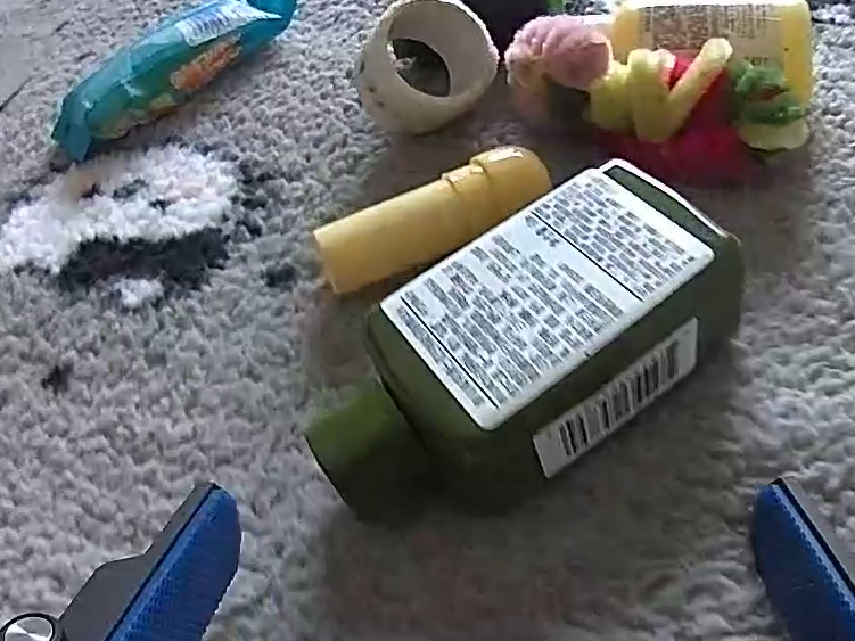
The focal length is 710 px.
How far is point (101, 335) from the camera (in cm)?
16.2
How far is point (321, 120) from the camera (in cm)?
20.2
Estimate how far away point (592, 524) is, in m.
0.117
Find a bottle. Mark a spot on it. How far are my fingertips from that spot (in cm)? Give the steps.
Where the fingertips would meet: at (493, 499), depth ~ 12.9 cm
Bottle: at (537, 339), depth ~ 11.4 cm
Ahead = object depth - fingertip depth = 11.4 - 12.9 = -1.5 cm
Right of the fingertips ~ 0.7 cm
Down from the fingertips ~ -3.1 cm
Distance = sqrt(ahead**2 + right**2 + down**2) = sqrt((-1.5)**2 + 0.7**2 + (-3.1)**2) = 3.5 cm
